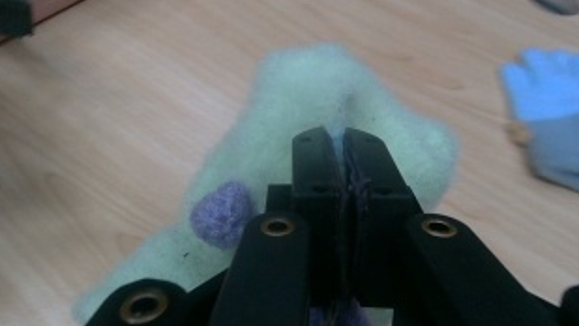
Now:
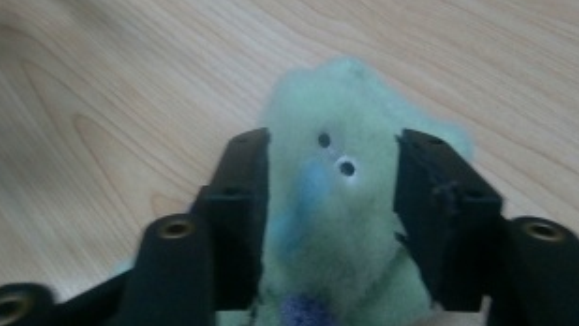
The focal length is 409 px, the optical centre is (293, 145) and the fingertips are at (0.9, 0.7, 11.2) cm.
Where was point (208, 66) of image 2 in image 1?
[159, 128]
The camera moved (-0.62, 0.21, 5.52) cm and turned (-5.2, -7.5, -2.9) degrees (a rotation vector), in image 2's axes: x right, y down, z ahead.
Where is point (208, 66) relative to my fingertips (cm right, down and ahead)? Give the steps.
In image 1: (159, 128)
Lens distortion: small
With the camera's turn undone = (159, 128) rotated by (5.2, 7.5, 2.9) degrees = (217, 86)
Parallax in y = 86 - 66 = 20 px
Pixels from centre = 86 - 145 = -59 px
Depth = (focal length × move down - pixels from centre × move ahead) / parallax = (409 × 0.21 - (-59) × 5.52) / 20 = (85.89 - (-325.68)) / 20 = 411.57 / 20 = 20.6 cm
Right of the camera = (x - centre x) × depth / focal length = (208 - 293) × 20.6 / 409 = -4.3 cm
Down from the camera = (y - centre y) × depth / focal length = (66 - 145) × 20.6 / 409 = -4.0 cm
From the fingertips = (right, down, depth) - fingertips = (-4.3, -4.0, 20.6) - (0.9, 0.7, 11.2) = (-5.2, -4.7, 9.4) cm
Would the fingertips close on that exact spot? no
